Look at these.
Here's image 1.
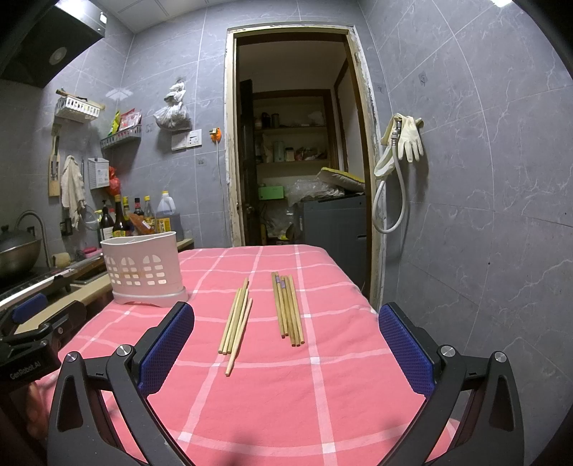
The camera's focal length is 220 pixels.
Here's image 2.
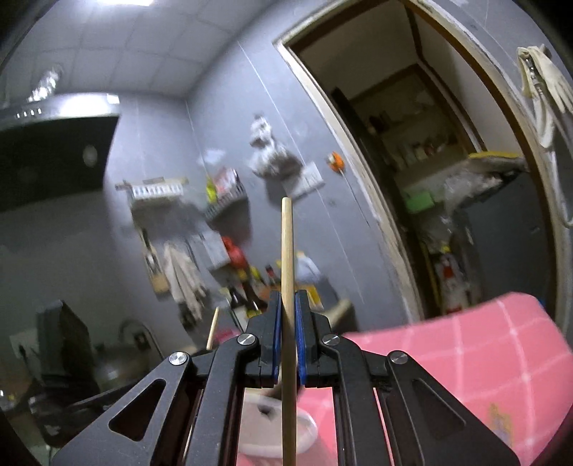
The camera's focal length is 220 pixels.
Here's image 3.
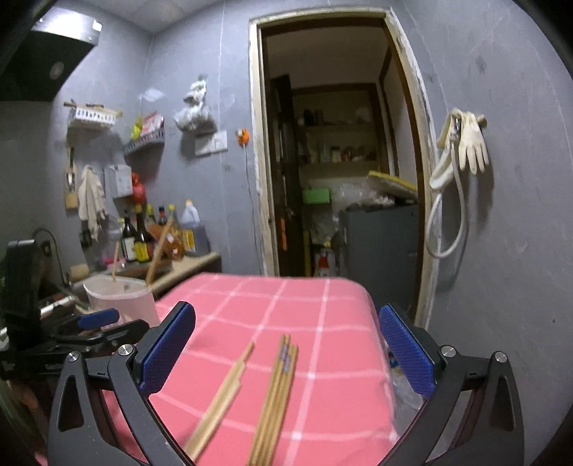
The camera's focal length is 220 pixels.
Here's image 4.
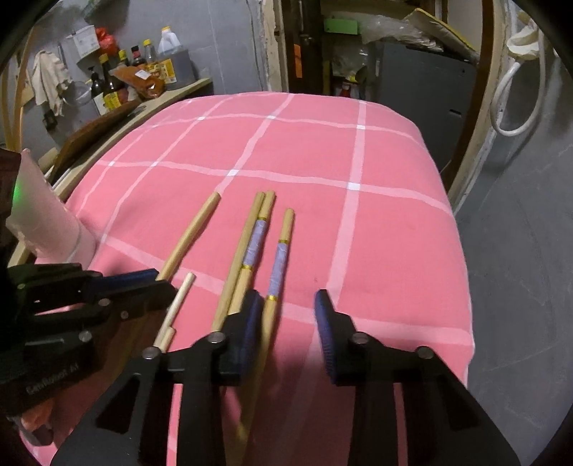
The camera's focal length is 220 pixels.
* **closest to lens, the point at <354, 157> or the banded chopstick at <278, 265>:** the banded chopstick at <278, 265>
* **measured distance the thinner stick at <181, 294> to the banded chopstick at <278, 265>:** 0.064 meters
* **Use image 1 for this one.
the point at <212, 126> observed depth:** 0.945 meters
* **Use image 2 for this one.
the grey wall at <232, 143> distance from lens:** 1.030 meters
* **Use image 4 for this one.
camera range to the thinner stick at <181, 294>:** 0.125 meters
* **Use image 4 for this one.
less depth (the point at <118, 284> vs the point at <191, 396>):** the point at <191, 396>
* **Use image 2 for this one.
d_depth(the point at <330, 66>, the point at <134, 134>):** 0.503 meters
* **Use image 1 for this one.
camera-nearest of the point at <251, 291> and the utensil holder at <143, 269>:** the utensil holder at <143, 269>
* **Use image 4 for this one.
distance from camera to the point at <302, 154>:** 0.194 meters
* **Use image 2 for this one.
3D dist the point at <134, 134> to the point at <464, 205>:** 1.782 meters
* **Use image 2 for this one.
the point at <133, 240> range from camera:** 0.774 meters
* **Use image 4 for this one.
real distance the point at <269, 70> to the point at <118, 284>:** 0.709 meters
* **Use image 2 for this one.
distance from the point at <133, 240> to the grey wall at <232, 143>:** 0.671 meters
